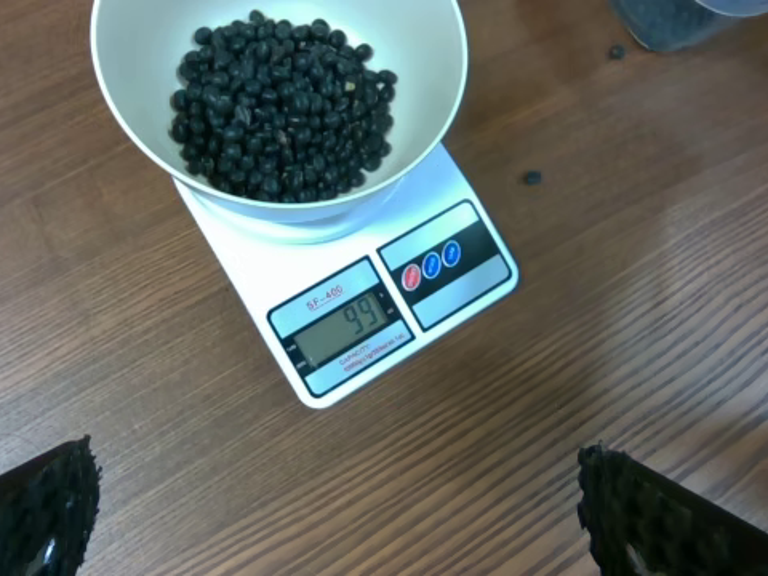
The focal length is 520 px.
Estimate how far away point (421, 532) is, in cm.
29.3
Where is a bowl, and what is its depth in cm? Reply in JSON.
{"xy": [415, 31], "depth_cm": 27.3}
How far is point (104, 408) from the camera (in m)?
0.285
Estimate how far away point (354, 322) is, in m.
0.293
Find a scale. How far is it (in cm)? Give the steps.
Position in the image: (360, 282)
Endpoints: (243, 299), (460, 171)
Apparent size = √((460 − 243)² + (299 − 171)²) = 252 px
Real size ≈ 15.0 cm
Distance = focal length × real size ÷ apparent size = 520 × 15.0 ÷ 252 = 31.0 cm
